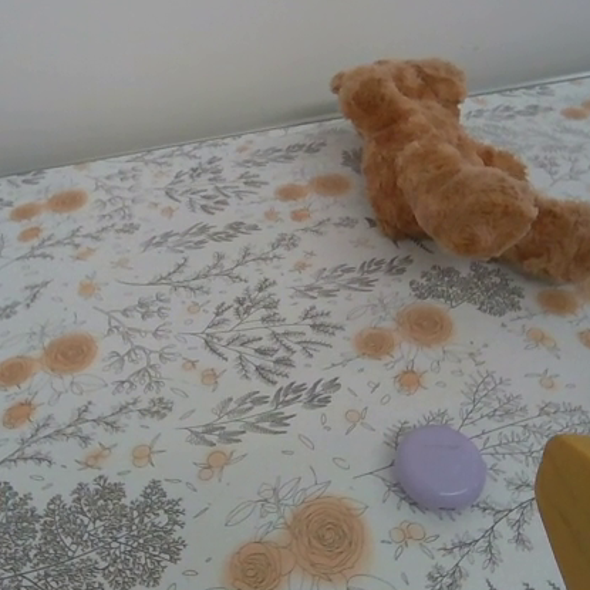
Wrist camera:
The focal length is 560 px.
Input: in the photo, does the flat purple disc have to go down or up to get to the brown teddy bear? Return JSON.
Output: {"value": "up"}
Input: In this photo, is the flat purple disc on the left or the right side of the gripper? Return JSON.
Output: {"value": "right"}
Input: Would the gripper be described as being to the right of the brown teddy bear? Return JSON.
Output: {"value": false}
